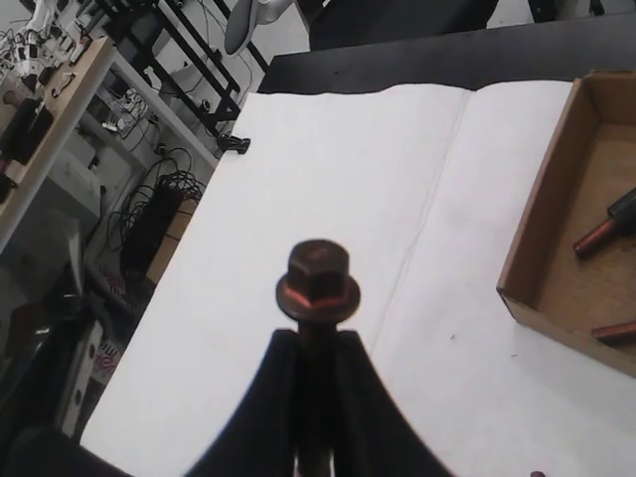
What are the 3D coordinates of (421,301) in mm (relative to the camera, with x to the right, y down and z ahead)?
(75, 67, 385)

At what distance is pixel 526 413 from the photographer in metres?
0.30

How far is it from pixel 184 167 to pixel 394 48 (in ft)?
3.78

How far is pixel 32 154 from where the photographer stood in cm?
106.5

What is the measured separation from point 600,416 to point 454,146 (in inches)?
9.47

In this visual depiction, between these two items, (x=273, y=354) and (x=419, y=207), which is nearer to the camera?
(x=273, y=354)

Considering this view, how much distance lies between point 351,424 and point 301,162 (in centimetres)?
48.6

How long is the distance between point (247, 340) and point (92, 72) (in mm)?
911

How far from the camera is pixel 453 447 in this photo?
32.2cm

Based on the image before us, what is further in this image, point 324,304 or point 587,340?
point 587,340

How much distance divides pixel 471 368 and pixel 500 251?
87mm

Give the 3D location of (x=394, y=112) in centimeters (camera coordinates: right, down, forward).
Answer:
(7.0, -10.6, 50.9)

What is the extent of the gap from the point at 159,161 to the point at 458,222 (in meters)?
1.47

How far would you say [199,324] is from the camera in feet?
1.75

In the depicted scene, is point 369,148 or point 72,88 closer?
point 369,148

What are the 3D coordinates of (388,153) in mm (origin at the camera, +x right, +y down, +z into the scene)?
(62, -61, 486)

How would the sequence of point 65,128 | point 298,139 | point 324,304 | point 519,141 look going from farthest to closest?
point 65,128 > point 298,139 > point 519,141 > point 324,304

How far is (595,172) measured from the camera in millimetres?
355

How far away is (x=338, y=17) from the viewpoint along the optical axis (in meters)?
1.02

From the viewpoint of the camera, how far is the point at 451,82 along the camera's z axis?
0.48m

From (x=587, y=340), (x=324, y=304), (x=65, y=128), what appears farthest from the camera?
(x=65, y=128)

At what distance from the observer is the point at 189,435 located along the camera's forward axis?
18.43 inches

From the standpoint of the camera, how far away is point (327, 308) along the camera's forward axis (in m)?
0.10
